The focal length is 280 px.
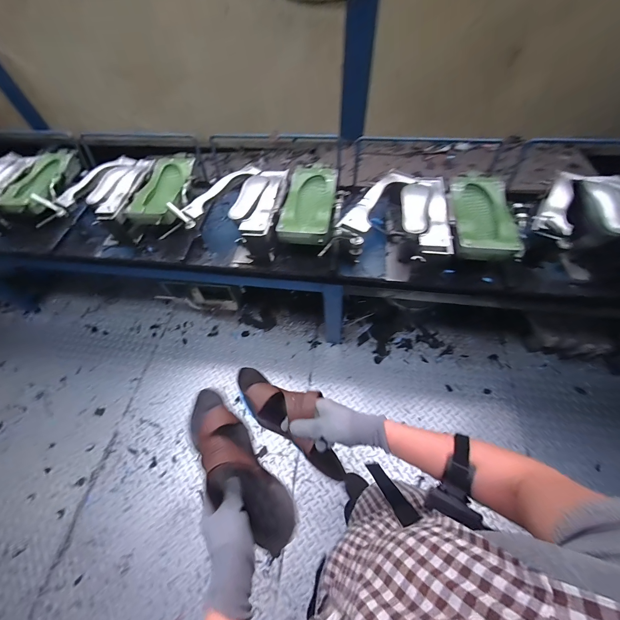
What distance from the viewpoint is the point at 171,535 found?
1.205 meters

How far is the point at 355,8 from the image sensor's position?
1193 mm

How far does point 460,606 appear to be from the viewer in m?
0.205

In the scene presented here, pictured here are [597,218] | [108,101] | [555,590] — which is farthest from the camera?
[108,101]

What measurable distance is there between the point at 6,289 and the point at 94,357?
772 mm

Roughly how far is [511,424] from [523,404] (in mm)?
142

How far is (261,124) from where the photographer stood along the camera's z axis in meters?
1.645

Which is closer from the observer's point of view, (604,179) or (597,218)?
(597,218)

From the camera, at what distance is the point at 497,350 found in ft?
5.279

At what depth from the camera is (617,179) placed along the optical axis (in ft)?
3.609

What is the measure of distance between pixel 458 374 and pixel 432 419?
0.294 m

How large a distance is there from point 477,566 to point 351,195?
1265mm

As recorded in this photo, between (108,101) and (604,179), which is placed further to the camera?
(108,101)

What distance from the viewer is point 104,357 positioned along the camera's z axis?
1688mm

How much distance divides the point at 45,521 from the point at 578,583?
1.876 metres

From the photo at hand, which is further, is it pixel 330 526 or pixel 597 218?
pixel 330 526

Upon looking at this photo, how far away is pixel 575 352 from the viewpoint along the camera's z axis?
1539 mm

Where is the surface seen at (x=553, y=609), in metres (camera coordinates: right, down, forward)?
(0.152, 0.186, 0.176)

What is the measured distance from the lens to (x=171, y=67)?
5.088 ft

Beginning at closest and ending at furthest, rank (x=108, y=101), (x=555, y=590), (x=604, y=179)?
(x=555, y=590) → (x=604, y=179) → (x=108, y=101)

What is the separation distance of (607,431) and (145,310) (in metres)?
2.642

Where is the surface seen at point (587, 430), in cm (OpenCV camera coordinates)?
(136.3, 59.2, 139.4)

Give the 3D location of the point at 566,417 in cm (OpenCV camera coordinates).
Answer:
(129.3, 54.3, 143.1)
